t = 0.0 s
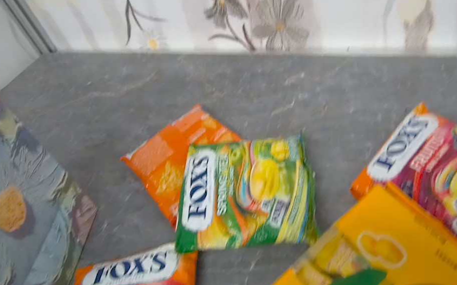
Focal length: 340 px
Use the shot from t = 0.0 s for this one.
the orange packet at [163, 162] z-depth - 17 inches
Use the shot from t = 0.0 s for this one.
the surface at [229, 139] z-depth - 17 inches
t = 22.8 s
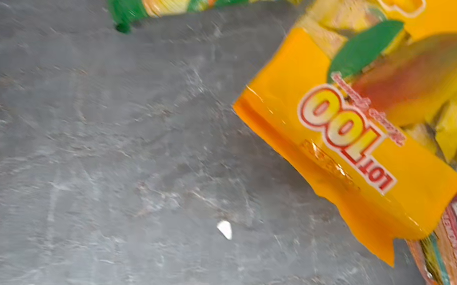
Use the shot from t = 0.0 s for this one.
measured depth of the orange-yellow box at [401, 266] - 10 inches
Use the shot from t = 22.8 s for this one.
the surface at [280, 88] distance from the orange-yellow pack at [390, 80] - 3 inches
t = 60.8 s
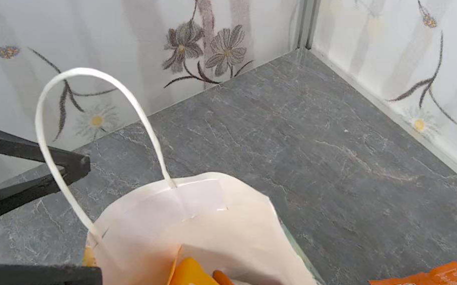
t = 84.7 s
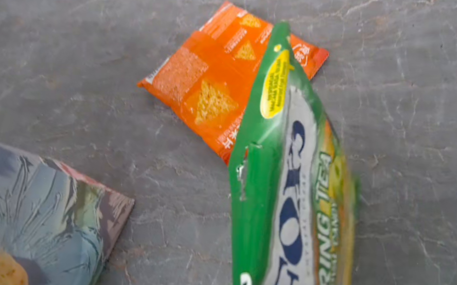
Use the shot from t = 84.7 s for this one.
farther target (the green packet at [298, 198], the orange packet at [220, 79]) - The orange packet
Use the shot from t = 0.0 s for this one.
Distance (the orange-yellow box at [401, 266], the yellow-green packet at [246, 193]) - 6 inches
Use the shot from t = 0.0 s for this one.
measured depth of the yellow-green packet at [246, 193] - 14 inches
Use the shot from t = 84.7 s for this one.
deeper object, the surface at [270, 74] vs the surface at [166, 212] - The surface at [166, 212]
